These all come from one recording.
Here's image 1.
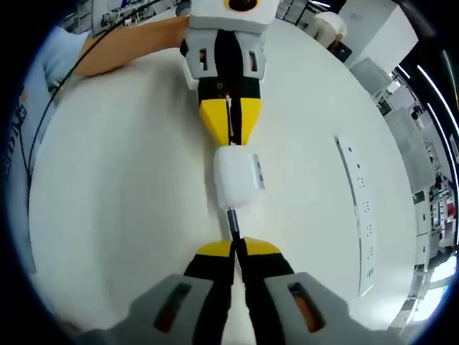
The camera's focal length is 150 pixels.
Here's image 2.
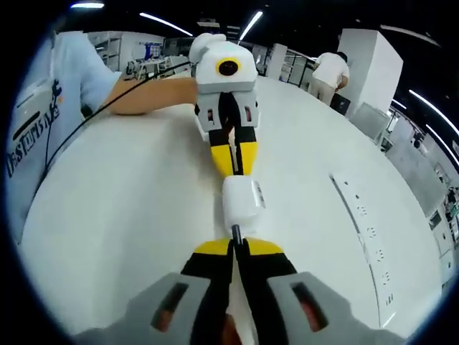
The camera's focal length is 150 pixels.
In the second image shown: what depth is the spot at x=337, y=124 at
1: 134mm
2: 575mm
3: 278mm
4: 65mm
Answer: 2
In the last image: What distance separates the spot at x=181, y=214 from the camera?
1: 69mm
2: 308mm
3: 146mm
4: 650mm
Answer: 3
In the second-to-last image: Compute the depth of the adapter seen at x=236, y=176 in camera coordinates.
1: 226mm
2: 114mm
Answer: 2
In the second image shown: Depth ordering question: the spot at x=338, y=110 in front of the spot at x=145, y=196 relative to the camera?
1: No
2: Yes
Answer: 1
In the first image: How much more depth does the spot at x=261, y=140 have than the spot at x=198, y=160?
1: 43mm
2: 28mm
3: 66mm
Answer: 2
